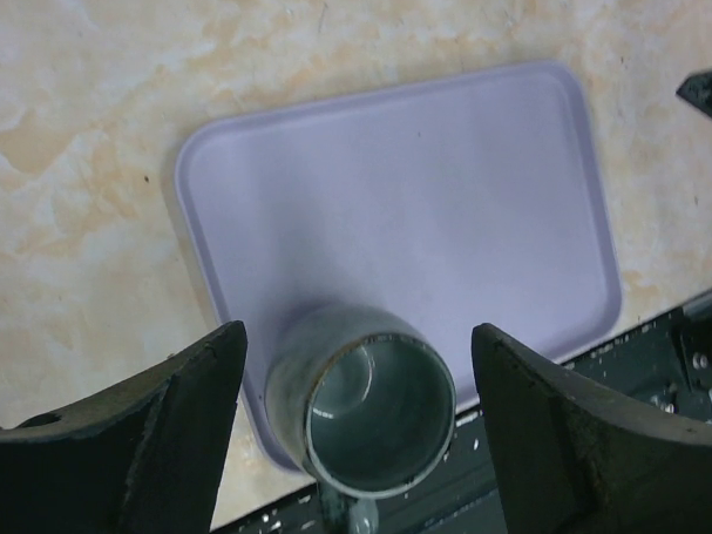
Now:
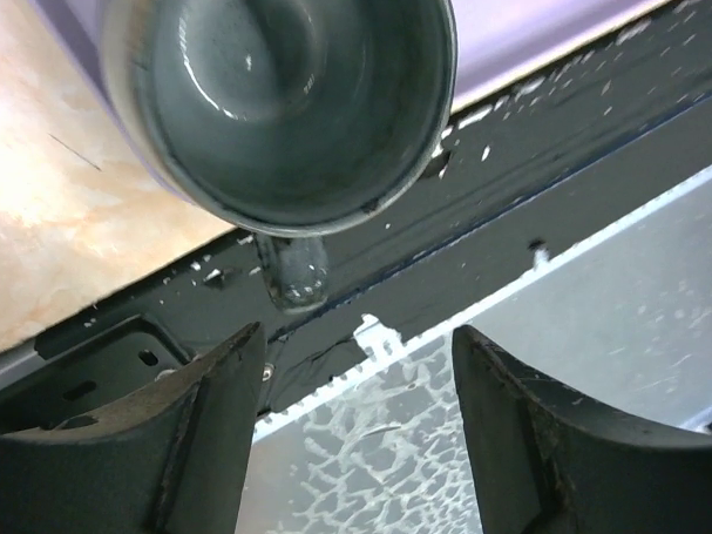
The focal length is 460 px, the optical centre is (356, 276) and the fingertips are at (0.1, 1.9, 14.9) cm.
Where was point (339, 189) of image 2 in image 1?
[385, 467]
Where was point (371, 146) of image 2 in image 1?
[404, 440]
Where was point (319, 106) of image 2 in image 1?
[370, 411]
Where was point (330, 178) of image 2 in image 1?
[376, 459]
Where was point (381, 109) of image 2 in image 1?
[410, 418]
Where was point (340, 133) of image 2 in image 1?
[383, 430]
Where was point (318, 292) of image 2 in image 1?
out of view
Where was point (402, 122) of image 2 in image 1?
[428, 430]
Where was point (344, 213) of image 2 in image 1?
[392, 483]
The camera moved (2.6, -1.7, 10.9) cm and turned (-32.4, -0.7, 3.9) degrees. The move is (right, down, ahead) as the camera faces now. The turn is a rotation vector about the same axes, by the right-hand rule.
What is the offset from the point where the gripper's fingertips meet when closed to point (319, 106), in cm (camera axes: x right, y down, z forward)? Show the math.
Same point in image 1: (370, 411)
Lens distortion: small
Without the rotation = (370, 411) rotated by (32.4, 0.7, -3.9) degrees = (376, 142)
Shift in x = 376 - 319 = 57 px
Pixels from centre = 376 - 356 = 20 px
Depth = (focal length * move right - pixels from centre * move ahead) / shift = (460 * 2.6 - 20 * 10.9) / 57 = (1196 - 218) / 57 = 978 / 57 = 17.2 cm
Right of the camera = (x - centre x) * depth / focal length = (319 - 356) * 17.2 / 460 = -1.4 cm
Down from the camera = (y - centre y) * depth / focal length = (106 - 276) * 17.2 / 460 = -6.4 cm
Offset = (right, down, depth) - fingertips = (-1.4, -6.4, 17.2) - (0.1, 1.9, 14.9) = (-1.5, -8.3, 2.3) cm
Would closing now pinch that exact spot? no
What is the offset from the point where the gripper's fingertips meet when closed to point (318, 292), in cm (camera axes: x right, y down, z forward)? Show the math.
Same point in image 1: out of view, so can't triangulate
Depth: about 15.2 cm
Right of the camera = (x - centre x) * depth / focal length = (318 - 356) * 15.2 / 460 = -1.3 cm
Down from the camera = (y - centre y) * depth / focal length = (292 - 276) * 15.2 / 460 = 0.5 cm
Offset = (right, down, depth) - fingertips = (-1.3, 0.5, 15.2) - (0.1, 1.9, 14.9) = (-1.4, -1.4, 0.3) cm
Would closing now pinch that exact spot? maybe
